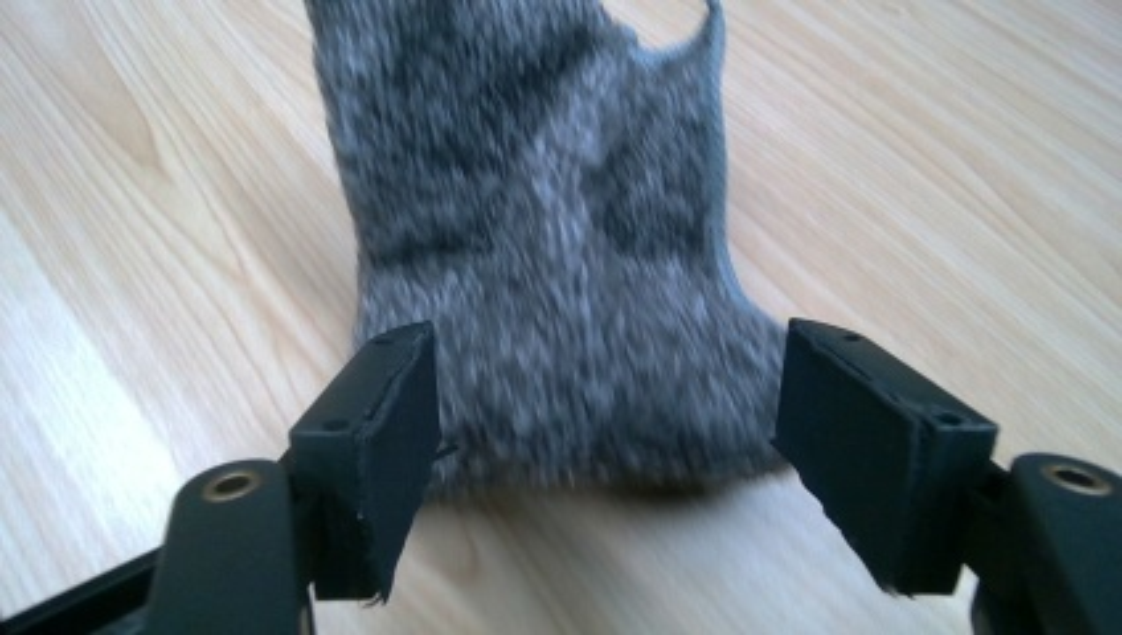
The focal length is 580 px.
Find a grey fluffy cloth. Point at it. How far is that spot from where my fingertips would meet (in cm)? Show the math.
Where the fingertips would meet: at (605, 350), depth ≈ 11.2 cm
Grey fluffy cloth: at (527, 133), depth ≈ 14.4 cm
Forward = object depth − fingertip depth = 14.4 − 11.2 = 3.2 cm
Right of the fingertips ≈ -1.7 cm
Down from the fingertips ≈ -5.3 cm
Straight-line distance = √(forward² + right² + down²) = √(3.2² + (-1.7)² + (-5.3)²) = 6.4 cm
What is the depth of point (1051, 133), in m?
0.24
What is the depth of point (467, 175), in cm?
14.3
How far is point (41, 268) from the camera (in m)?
0.16
